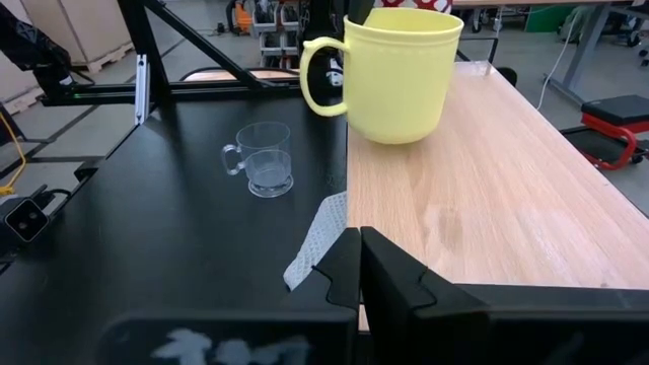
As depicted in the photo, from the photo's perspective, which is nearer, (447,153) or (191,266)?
(447,153)

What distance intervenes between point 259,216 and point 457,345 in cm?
40.4

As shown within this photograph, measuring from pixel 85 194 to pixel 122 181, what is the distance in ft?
0.163

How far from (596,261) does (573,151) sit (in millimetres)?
130

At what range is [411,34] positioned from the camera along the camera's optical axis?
0.220 meters

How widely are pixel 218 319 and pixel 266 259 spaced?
0.353 metres

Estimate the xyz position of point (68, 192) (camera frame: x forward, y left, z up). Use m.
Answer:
(0.477, 0.381, -0.014)

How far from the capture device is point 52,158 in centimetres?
212.6

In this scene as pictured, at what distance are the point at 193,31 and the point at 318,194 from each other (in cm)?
45.0

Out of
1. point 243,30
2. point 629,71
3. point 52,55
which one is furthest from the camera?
point 243,30

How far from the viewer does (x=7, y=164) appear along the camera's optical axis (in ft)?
6.869

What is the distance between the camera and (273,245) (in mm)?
390

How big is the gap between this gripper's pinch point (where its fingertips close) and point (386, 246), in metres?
0.023

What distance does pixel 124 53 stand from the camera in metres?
3.549

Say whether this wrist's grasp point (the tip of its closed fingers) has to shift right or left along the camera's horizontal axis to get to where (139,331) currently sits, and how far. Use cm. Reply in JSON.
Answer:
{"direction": "left", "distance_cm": 3.1}

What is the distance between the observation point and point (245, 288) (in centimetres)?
34.3

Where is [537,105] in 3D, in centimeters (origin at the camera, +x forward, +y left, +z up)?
(231.5, -150.5, 54.8)

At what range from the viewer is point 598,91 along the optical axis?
7.977 feet

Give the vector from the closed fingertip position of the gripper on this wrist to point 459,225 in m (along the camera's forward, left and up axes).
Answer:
(0.101, -0.075, -0.009)

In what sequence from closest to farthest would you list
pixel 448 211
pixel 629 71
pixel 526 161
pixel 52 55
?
pixel 448 211 → pixel 526 161 → pixel 52 55 → pixel 629 71

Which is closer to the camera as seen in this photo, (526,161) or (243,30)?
(526,161)

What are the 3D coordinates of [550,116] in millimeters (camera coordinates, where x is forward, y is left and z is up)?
(2191, -1507, 450)

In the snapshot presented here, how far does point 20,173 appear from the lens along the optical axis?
1.997 m

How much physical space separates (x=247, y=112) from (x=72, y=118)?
277.5cm

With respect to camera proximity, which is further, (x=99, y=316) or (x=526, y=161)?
(x=99, y=316)

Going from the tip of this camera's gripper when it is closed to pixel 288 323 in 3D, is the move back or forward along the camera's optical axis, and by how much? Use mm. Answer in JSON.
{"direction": "back", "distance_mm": 75}

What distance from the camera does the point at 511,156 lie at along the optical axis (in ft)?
0.895
